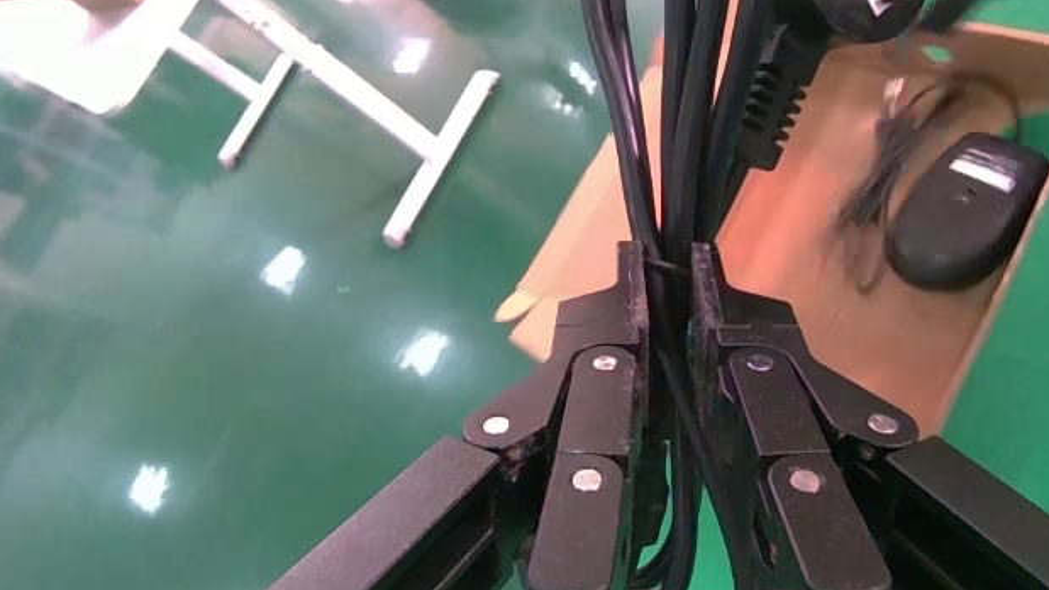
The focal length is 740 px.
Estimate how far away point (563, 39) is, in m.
1.95
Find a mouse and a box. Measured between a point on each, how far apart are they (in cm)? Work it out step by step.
Mouse: at (963, 185), depth: about 40.5 cm
Box: at (919, 338), depth: about 40.3 cm
Gap in the image plane: about 8.8 cm
Depth gap = 40.5 - 40.3 = 0.2 cm
Distance = sqrt(gap in the image plane^2 + depth gap^2) = sqrt(8.8^2 + 0.2^2) = 8.8 cm
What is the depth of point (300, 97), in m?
2.31
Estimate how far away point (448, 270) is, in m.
1.77
